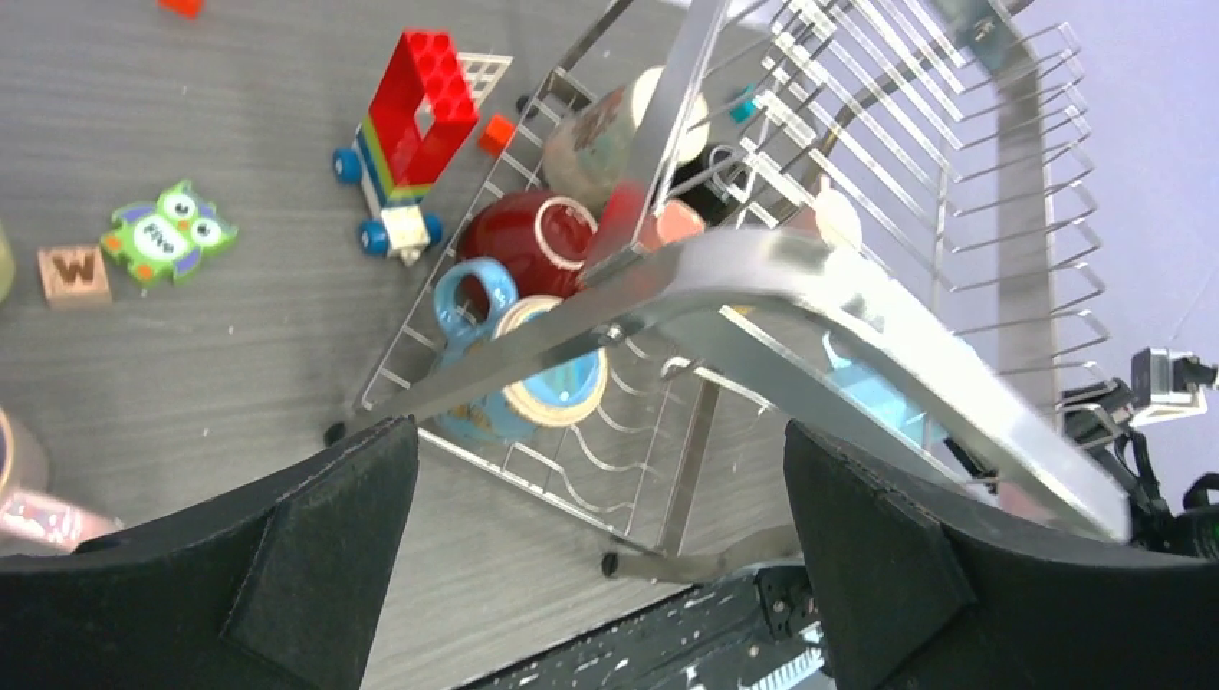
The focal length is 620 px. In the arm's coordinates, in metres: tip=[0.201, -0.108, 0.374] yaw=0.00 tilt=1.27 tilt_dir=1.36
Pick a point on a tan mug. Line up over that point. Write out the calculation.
Tan mug: pixel (43, 521)
Where the gripper would land: (316, 514)
Gap right in the picture ≈ -0.132 m
Gap up in the picture ≈ -0.014 m
Picture right, in the arm's axes = (cos(yaw), sin(yaw)) = (cos(0.00), sin(0.00)) = (1.000, 0.000)
Picture up, in the arm's axes = (-sin(yaw), cos(yaw)) = (0.000, 1.000)
Move = gap right × picture right + gap up × picture up = -0.132 × (1.000, 0.000) + (-0.014) × (0.000, 1.000) = (-0.132, -0.014) m
Goal = tip + move = (0.201, -0.108) + (-0.132, -0.014) = (0.069, -0.122) m
Length of the move = √((-0.132)² + (-0.014)²) = 0.133 m
Lined up already (within 0.02 m)? 0.133 ≥ 0.02, so no
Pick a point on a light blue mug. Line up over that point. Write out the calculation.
Light blue mug: pixel (552, 398)
Where the gripper would land: (316, 514)
Gap right in the picture ≈ 0.097 m
Gap up in the picture ≈ 0.062 m
Picture right, in the arm's axes = (cos(yaw), sin(yaw)) = (cos(0.00), sin(0.00)) = (1.000, 0.000)
Picture up, in the arm's axes = (-sin(yaw), cos(yaw)) = (0.000, 1.000)
Move = gap right × picture right + gap up × picture up = 0.097 × (1.000, 0.000) + 0.062 × (0.000, 1.000) = (0.097, 0.062) m
Goal = tip + move = (0.201, -0.108) + (0.097, 0.062) = (0.298, -0.046) m
Length of the move = √(0.097² + 0.062²) = 0.115 m
Lined up already (within 0.02 m)? 0.115 ≥ 0.02, so no
